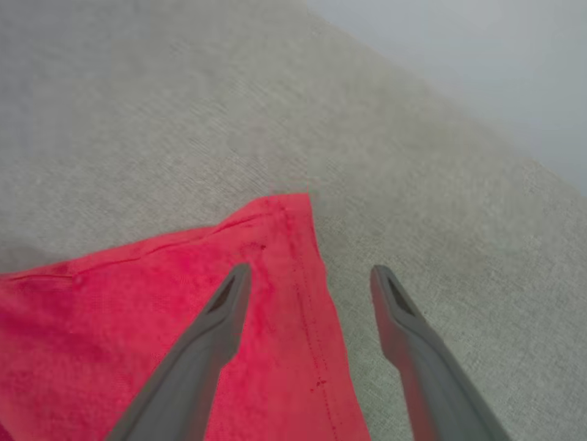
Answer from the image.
Which is at less depth: the point at <154, 217> or the point at <375, 351>?
Answer: the point at <375, 351>
The point at <8, 196> — depth?
Answer: 7.7 inches
From the camera's point of view, is the point at <328, 232> more than 3 inches away?
Answer: yes
